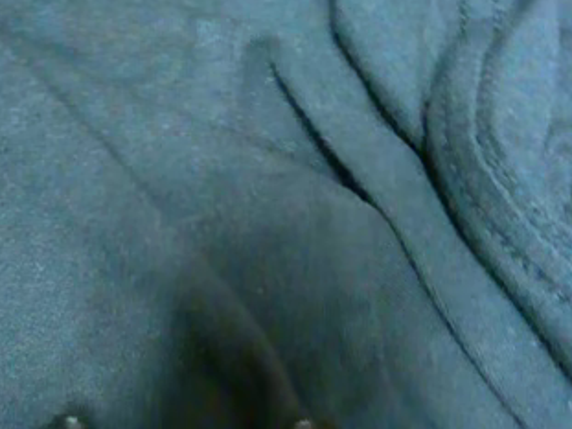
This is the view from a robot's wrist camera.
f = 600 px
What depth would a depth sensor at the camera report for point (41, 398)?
3.5 in

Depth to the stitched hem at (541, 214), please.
4.3 in

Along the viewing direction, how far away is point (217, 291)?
3.9 in

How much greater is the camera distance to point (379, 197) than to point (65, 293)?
0.9 in

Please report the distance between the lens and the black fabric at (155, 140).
4.2 in

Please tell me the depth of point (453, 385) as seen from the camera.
4.3 in

